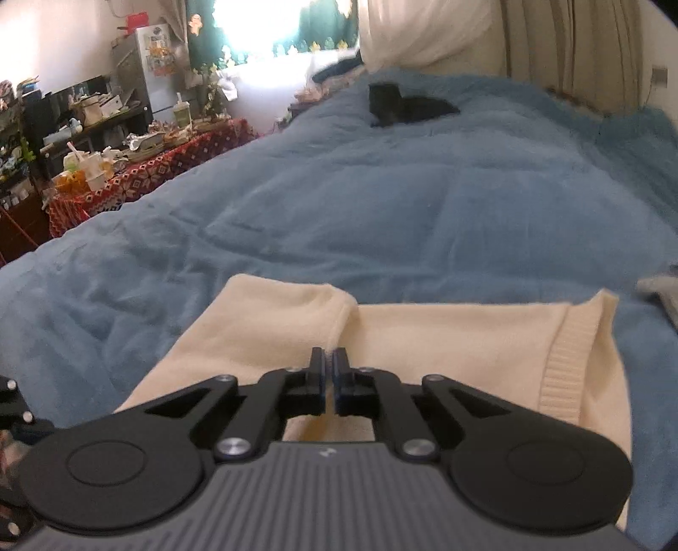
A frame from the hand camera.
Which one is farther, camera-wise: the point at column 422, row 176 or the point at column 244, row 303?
the point at column 422, row 176

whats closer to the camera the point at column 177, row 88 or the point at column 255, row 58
the point at column 255, row 58

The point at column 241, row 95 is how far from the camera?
~2.16 m

